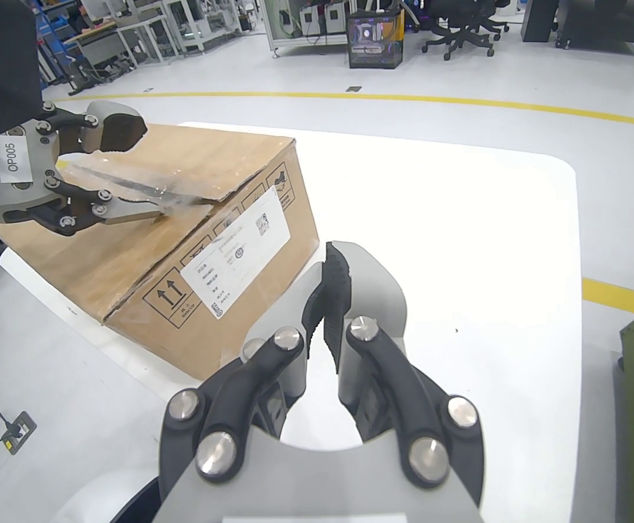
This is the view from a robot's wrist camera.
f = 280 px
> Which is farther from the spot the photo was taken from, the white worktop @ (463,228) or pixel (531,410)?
white worktop @ (463,228)
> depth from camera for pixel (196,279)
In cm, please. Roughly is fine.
25
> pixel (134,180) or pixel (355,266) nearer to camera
pixel (355,266)
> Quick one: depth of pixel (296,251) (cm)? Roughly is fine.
37
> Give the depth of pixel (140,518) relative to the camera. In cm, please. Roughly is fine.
49
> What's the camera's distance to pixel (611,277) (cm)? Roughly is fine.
92
